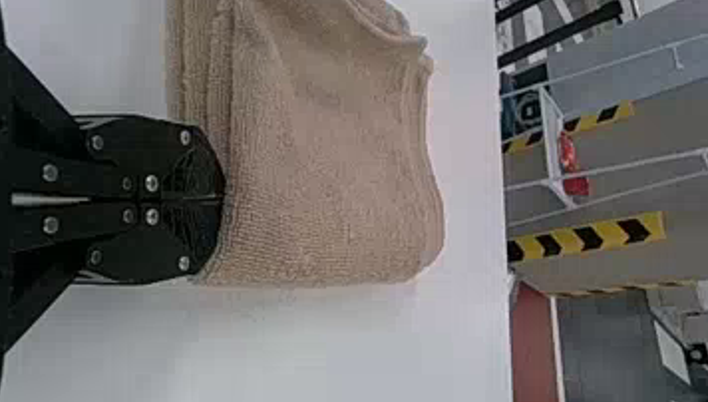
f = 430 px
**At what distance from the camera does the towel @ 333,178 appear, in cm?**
approximately 25.6 cm

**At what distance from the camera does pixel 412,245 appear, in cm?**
approximately 29.6 cm

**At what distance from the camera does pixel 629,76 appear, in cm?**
approximately 212.1 cm

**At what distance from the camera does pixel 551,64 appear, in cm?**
approximately 252.0 cm

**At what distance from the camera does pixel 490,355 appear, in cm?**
approximately 40.3 cm

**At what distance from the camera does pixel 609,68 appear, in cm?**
approximately 221.1 cm

